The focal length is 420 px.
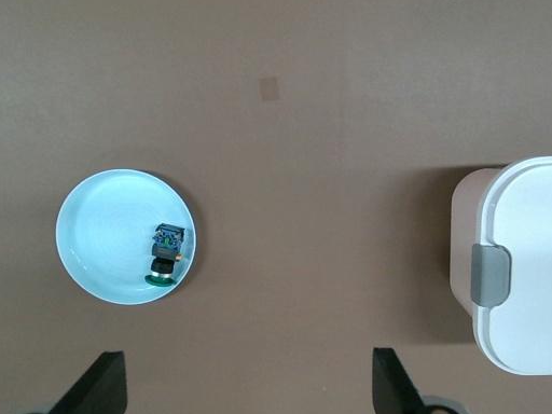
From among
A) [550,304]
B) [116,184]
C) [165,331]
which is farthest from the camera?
[165,331]

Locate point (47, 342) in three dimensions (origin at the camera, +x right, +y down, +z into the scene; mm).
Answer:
(-325, 193, 597)

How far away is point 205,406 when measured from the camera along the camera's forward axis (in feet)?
2.019

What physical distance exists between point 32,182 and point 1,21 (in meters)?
0.208

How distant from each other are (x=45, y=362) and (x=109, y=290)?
153mm

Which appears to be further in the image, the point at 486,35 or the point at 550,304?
the point at 486,35

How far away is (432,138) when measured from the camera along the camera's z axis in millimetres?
551

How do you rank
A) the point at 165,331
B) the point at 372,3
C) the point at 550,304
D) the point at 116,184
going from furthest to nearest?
the point at 165,331 > the point at 116,184 > the point at 372,3 > the point at 550,304

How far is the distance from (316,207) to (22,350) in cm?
46.7

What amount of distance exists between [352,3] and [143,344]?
0.541 metres

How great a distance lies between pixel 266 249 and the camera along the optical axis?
22.68 inches

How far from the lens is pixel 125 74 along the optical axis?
53.6 cm

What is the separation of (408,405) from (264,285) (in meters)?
0.476

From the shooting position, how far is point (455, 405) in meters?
0.618

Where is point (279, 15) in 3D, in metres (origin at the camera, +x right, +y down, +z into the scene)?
(0.005, -0.244, 0.525)

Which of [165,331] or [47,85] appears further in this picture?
[165,331]

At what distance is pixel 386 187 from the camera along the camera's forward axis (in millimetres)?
562

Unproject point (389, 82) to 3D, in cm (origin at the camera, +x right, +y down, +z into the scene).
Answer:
(14.8, -16.2, 53.9)

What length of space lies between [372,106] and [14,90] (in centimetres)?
46.8

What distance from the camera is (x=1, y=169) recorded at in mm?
555

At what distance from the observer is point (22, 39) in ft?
1.733

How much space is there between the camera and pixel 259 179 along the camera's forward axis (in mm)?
560

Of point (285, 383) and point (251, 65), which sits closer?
point (251, 65)
